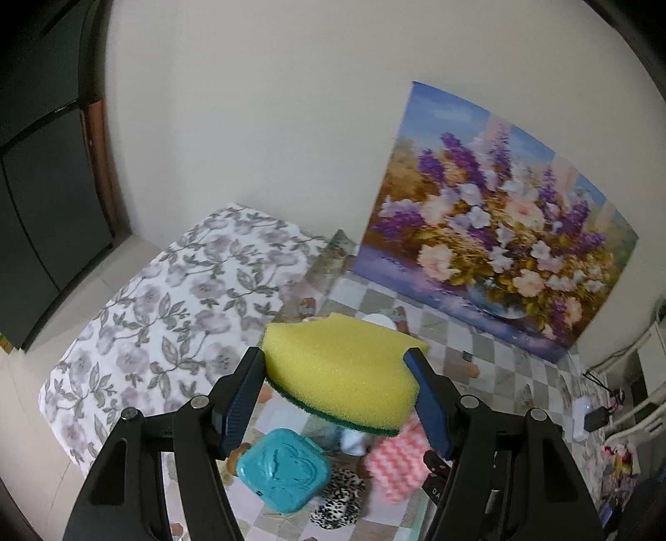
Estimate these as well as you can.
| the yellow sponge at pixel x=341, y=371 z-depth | 9.8 cm. |
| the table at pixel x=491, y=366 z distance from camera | 41.6 cm. |
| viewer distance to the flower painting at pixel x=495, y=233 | 38.1 cm. |
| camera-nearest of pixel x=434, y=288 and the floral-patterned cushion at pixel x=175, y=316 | The floral-patterned cushion at pixel x=175, y=316. |
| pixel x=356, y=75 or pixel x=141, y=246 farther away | Pixel x=141, y=246. |
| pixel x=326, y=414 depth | 9.6 cm. |
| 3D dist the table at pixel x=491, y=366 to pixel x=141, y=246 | 147.3 cm. |
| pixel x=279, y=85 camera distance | 40.5 cm. |
